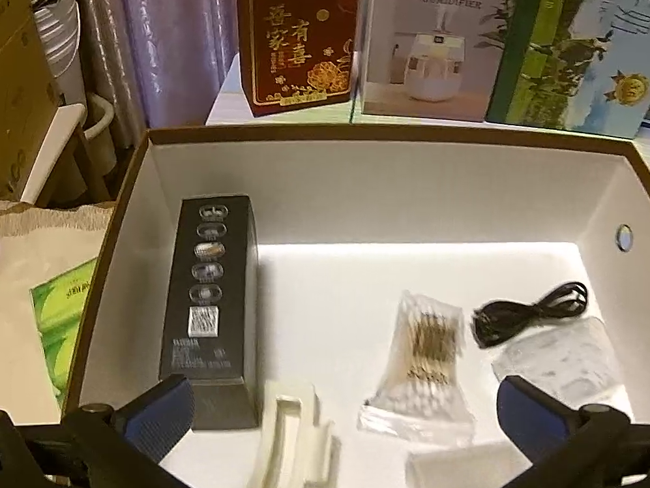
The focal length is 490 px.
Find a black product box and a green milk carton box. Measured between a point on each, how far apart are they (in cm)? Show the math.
Black product box: pixel (212, 297), depth ≈ 25.2 cm
Green milk carton box: pixel (592, 23), depth ≈ 39.0 cm
Offset in the image plane ≈ 40.0 cm
Depth offset = 39.0 − 25.2 = 13.8 cm
Distance = √(offset in the image plane² + depth offset²) = √(40.0² + 13.8²) = 42.3 cm
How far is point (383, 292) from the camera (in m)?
0.35
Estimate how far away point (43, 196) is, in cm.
89.2
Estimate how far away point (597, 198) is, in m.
0.35
